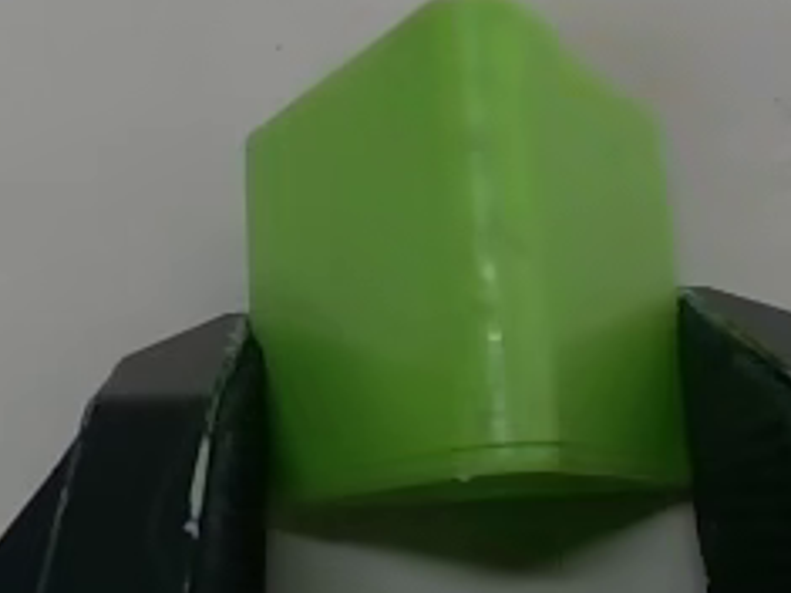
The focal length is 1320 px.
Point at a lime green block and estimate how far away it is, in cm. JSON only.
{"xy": [466, 277], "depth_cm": 7.8}
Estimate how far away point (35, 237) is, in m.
0.109
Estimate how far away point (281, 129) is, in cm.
9.6
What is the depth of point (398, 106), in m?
0.085
